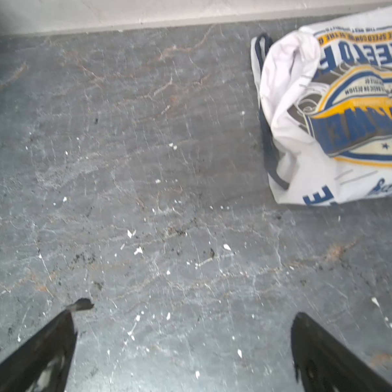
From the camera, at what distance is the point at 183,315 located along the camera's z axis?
25.2 cm

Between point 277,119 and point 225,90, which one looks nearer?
point 277,119

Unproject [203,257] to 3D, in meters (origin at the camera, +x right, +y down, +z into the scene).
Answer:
(0.008, 0.070, 0.267)

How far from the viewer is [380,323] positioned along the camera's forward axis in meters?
0.237

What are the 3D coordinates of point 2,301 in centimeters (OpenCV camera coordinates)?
(-25.2, 12.9, 27.2)

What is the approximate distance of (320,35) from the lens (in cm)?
27.7

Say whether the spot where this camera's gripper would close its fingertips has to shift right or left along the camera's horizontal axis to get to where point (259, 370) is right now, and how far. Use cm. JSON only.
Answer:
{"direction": "right", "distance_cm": 7.2}

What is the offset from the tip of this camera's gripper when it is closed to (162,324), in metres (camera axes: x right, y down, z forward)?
(-0.034, 0.088, 0.157)

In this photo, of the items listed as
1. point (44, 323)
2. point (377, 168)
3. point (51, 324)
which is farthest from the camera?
point (44, 323)

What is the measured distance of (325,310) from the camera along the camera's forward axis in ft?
0.799

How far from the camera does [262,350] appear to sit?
238 millimetres

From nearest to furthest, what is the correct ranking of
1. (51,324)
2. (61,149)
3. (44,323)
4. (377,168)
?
(51,324)
(377,168)
(44,323)
(61,149)

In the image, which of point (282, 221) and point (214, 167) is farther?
point (214, 167)

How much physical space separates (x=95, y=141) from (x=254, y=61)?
25.9cm

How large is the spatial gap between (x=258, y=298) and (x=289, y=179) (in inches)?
5.13

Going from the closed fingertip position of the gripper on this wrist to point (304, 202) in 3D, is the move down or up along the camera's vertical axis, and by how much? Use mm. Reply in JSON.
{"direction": "up", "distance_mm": 44}

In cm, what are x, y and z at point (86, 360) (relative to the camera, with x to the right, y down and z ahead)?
(-12.7, 17.8, 24.7)

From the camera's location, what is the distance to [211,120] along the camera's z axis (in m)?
0.317

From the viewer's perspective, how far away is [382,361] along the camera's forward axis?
228mm

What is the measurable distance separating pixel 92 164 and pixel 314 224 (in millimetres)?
305

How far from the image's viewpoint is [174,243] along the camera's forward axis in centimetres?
27.5

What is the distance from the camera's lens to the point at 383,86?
10.80 inches

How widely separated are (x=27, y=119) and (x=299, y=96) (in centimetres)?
40.7

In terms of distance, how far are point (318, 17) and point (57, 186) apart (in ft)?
1.522

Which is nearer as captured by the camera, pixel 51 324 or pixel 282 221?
pixel 51 324

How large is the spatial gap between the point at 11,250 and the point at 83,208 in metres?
0.112

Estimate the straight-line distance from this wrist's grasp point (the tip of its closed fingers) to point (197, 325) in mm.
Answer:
177
